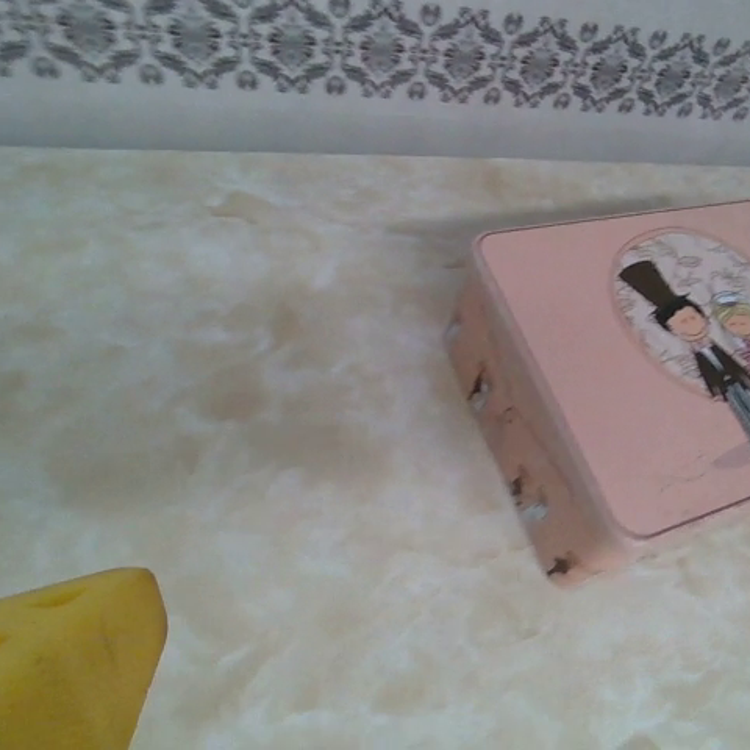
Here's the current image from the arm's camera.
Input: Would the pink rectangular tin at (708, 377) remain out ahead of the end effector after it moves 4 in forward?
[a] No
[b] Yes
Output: b
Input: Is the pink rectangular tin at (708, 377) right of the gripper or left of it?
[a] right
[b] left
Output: a
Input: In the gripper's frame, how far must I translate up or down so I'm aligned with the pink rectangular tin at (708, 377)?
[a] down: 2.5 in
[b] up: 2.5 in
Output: a
